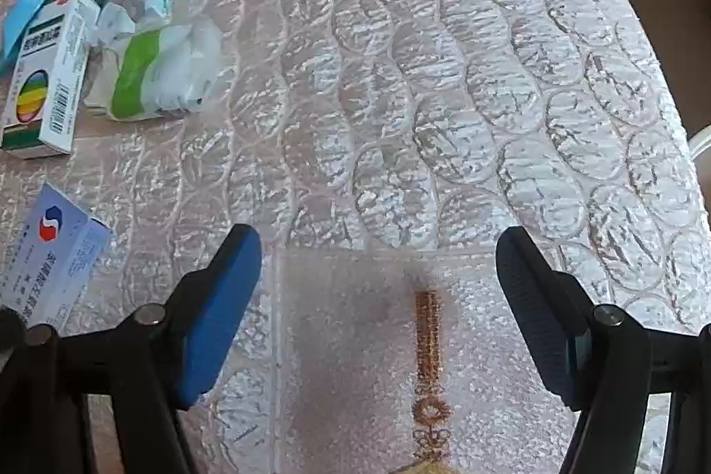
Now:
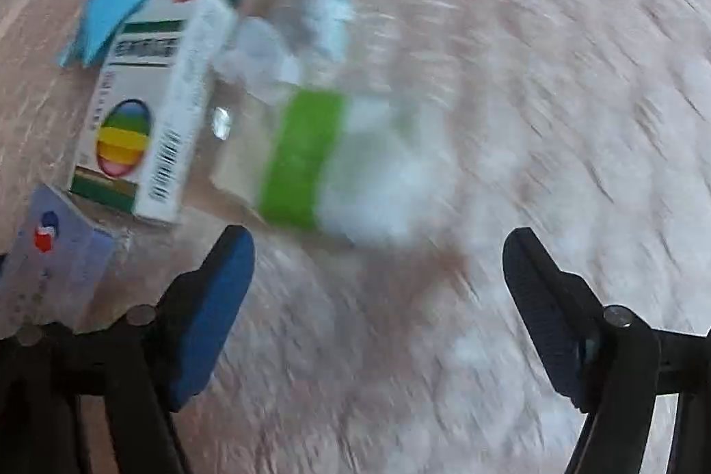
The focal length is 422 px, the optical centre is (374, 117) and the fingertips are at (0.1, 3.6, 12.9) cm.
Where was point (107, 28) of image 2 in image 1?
[16, 35]
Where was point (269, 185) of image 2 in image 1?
[116, 94]
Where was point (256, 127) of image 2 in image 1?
[110, 66]
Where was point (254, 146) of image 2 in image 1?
[109, 76]
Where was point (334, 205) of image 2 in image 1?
[150, 90]
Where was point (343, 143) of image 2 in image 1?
[157, 57]
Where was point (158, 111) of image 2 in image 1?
[52, 72]
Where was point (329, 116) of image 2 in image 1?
[150, 45]
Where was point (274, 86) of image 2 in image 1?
[119, 37]
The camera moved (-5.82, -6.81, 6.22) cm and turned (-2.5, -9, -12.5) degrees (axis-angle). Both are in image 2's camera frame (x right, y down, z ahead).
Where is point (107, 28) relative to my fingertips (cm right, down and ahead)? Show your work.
Match in image 1: (16, 35)
Lens distortion: too large to triangulate
Depth ≈ 16.3 cm
Right of the camera ≈ -12.3 cm
Down from the camera ≈ -4.1 cm
From the fingertips = (right, down, depth) - fingertips = (-12.3, -4.1, 16.3) - (0.1, 3.6, 12.9) = (-12.4, -7.7, 3.4) cm
Between the fingers? no
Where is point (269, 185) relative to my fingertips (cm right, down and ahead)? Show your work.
Match in image 1: (116, 94)
Lens distortion: too large to triangulate
Depth ≈ 13.9 cm
Right of the camera ≈ -3.6 cm
Down from the camera ≈ 2.3 cm
From the fingertips = (right, down, depth) - fingertips = (-3.6, 2.3, 13.9) - (0.1, 3.6, 12.9) = (-3.7, -1.3, 1.0) cm
Between the fingers? maybe
